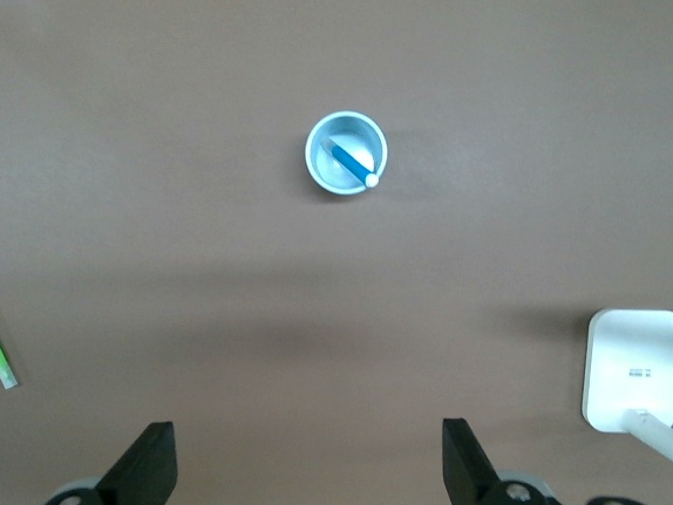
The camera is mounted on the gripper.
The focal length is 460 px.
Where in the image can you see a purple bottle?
I can't tell, because I don't see any purple bottle.
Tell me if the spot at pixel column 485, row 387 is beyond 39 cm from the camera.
yes
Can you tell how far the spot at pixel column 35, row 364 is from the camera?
64.2 cm
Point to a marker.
column 354, row 162
